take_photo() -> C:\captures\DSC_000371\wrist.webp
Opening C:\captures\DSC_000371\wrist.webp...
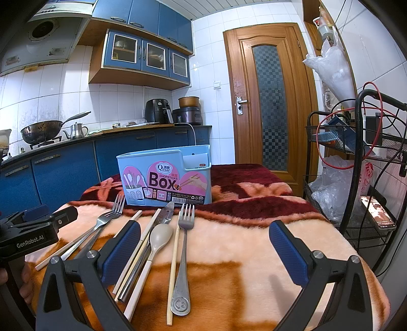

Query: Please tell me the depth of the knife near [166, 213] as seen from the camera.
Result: Around 251 millimeters
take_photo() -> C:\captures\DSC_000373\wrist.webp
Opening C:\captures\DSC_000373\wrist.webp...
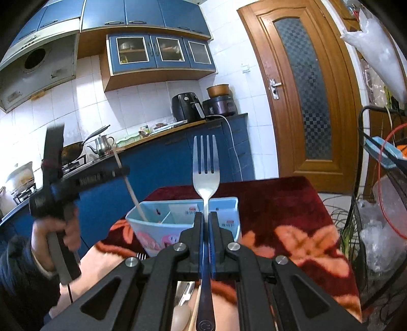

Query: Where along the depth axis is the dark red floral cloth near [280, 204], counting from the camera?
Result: Around 337 millimeters
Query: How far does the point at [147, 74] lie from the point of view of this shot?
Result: Around 997 millimeters
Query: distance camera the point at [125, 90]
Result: Around 1088 millimeters
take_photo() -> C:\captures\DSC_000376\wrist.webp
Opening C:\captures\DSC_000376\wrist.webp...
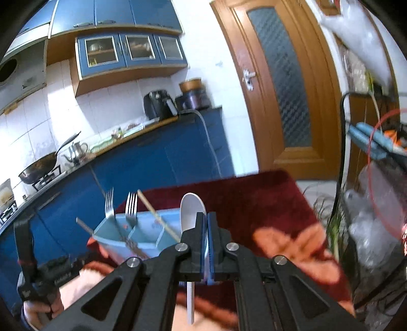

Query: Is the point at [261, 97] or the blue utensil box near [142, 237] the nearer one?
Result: The blue utensil box near [142, 237]
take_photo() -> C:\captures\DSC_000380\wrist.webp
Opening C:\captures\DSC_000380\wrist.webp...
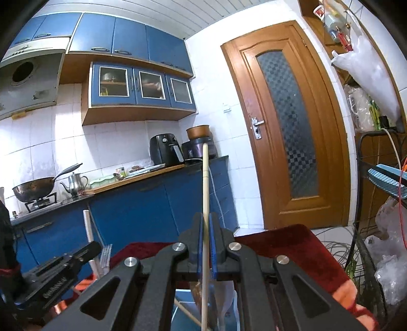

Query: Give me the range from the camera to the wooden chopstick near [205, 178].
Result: Around 147 millimeters
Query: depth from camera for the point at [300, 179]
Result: Around 1089 millimeters
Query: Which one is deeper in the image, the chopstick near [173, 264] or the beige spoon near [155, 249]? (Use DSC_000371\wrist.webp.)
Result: The beige spoon
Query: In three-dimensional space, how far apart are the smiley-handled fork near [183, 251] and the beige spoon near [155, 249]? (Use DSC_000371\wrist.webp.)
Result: Around 34 millimeters
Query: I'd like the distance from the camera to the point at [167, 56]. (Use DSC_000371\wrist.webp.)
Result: Around 1214 millimeters
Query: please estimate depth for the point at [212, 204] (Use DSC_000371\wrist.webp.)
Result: Around 284 millimeters
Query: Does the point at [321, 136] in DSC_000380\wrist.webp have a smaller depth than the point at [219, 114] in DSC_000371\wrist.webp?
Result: Yes
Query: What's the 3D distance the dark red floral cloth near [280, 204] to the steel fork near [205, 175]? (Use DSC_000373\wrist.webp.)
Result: Around 274 millimeters
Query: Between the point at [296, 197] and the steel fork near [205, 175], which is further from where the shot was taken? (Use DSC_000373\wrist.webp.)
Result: The point at [296, 197]
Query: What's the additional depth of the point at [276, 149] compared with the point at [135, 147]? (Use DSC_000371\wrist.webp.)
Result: Around 422 millimeters
